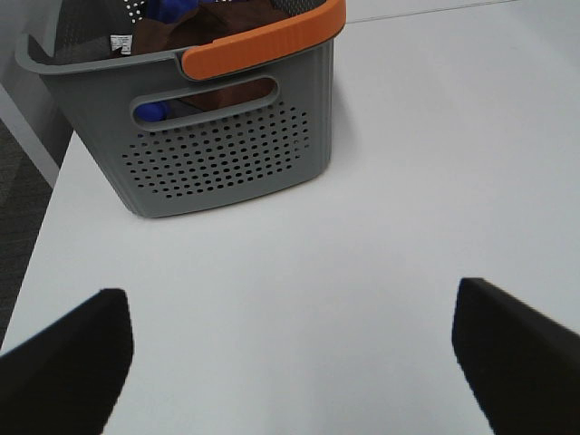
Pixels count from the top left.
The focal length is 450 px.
[request] Now determine: the plain white matte table at 381,208 or the dark reddish-brown soft towel at 236,22, which is farther from the camera?
[reply] the dark reddish-brown soft towel
[request] What's the distance between the plain white matte table at 381,208 and the dark reddish-brown soft towel at 236,22 in centimetres?
[reply] 29.9cm
[request] what depth is the spot at 358,43 at
In centimetres, please.
[reply] 66.2cm
[request] Give an estimate of the distance between the spot at 512,391 and the spot at 259,89. In centimetres, please.
[reply] 32.6cm
[request] From where the camera sits, does the spot at 179,22 lie nearer than the spot at 259,89? True or false?
[reply] false
[request] How far into the scene is the spot at 277,99, counting from the camera in centimetres?
[reply] 38.4cm
